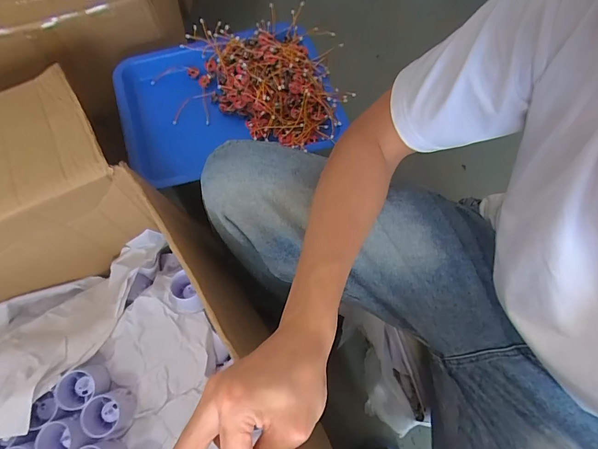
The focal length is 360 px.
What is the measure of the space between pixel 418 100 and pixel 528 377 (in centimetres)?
32.9

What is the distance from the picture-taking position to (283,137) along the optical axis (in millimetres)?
578

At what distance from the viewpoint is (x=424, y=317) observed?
17.11 inches

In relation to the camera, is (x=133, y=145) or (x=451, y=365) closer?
(x=451, y=365)

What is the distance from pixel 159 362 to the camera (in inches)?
21.92

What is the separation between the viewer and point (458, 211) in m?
0.468

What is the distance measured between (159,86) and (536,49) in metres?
0.559

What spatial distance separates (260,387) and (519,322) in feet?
0.892

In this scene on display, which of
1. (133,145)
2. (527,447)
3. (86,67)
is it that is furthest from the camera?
(86,67)

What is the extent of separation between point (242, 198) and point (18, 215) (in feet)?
0.888

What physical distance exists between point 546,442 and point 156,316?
53.3 centimetres

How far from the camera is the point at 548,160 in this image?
28.0 cm

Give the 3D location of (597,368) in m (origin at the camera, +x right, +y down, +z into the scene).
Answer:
(0.233, 0.113, 0.281)

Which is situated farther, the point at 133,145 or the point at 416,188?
the point at 133,145

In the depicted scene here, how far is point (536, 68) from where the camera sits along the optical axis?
24.8 centimetres

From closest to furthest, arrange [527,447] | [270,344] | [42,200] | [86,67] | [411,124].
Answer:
[270,344] → [411,124] → [527,447] → [42,200] → [86,67]

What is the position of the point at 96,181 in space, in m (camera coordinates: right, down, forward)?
(-0.242, -0.052, 0.432)

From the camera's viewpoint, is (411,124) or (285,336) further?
(411,124)

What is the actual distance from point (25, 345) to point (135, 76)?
46.3 cm

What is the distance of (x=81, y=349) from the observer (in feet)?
1.818

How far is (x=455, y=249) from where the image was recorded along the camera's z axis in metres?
0.439

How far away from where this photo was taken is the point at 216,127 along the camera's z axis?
60.5cm

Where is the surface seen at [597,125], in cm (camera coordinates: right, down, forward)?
(19.1, -6.4, 23.0)
